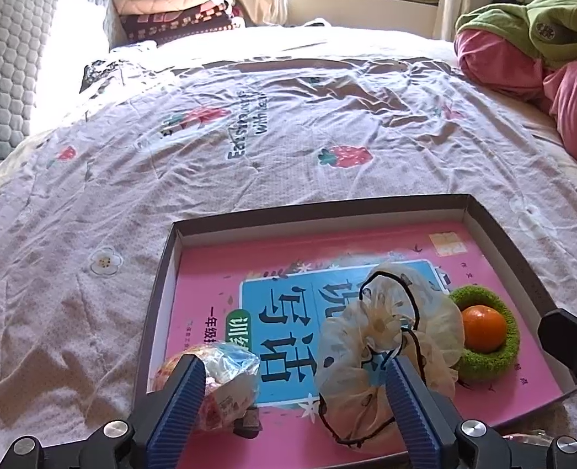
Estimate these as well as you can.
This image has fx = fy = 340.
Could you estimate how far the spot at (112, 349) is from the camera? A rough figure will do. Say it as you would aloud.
Two hundred thirty-seven millimetres.
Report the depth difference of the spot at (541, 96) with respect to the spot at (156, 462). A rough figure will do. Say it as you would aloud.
Five hundred eighty-four millimetres.
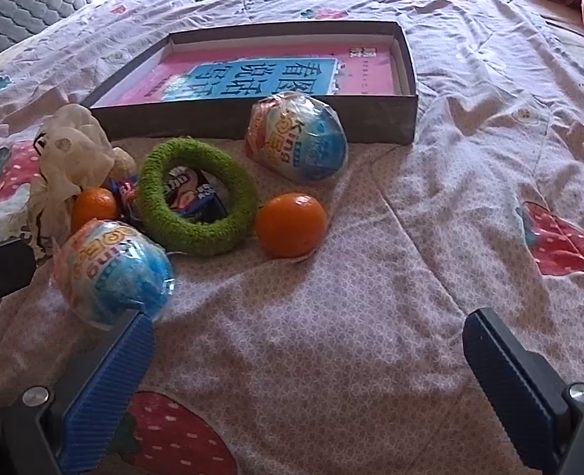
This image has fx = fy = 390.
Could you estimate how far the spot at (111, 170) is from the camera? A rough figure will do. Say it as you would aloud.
Two hundred fifty-two millimetres.
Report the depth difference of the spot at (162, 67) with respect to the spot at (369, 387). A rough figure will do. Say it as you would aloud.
Two hundred seventy-five millimetres.
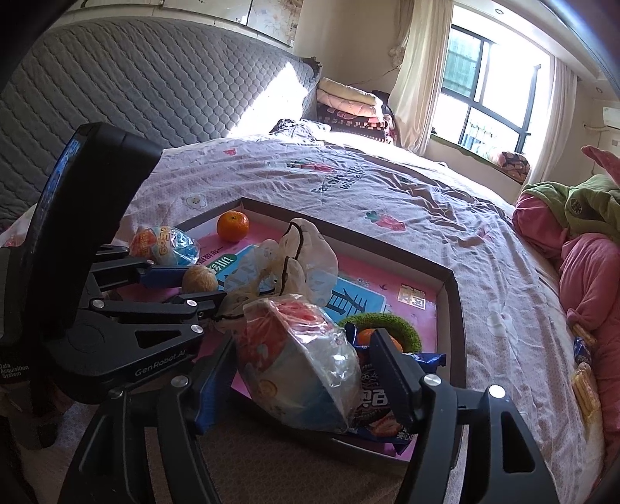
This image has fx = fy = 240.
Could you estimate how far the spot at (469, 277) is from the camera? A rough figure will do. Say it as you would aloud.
Three hundred three millimetres.
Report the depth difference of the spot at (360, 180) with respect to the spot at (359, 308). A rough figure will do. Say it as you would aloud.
Three hundred nineteen millimetres.
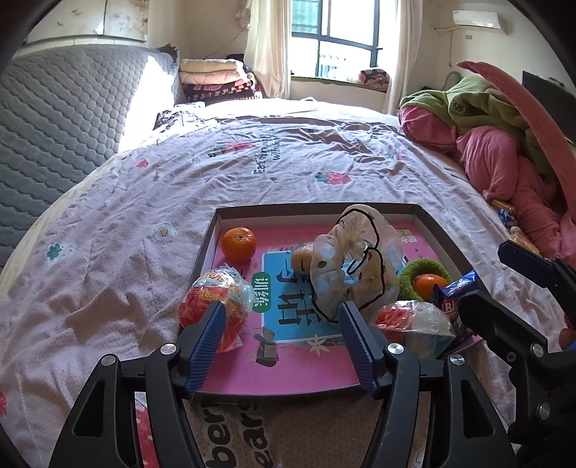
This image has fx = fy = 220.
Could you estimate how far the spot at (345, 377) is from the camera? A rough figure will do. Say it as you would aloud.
One hundred fifty millimetres.
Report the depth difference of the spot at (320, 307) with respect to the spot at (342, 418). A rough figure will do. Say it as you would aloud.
Sixty-five millimetres.
